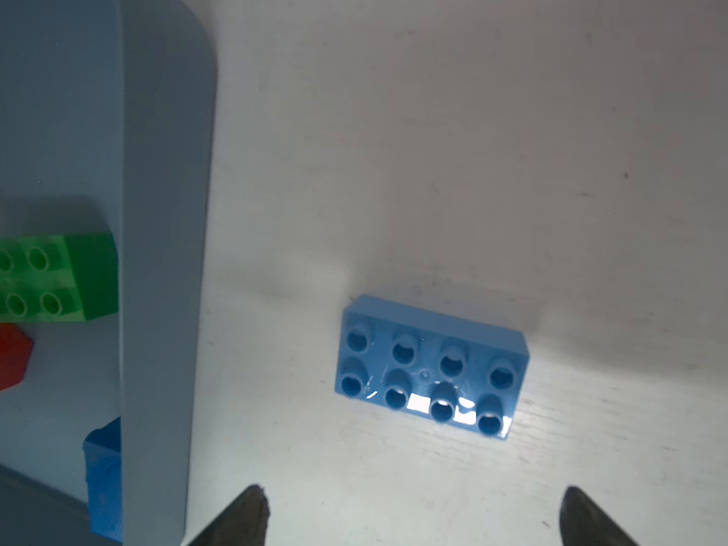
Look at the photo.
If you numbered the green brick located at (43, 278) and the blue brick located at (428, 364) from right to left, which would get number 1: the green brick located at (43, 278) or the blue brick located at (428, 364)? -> the blue brick
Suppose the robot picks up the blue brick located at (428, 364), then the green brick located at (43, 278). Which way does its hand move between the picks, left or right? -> left
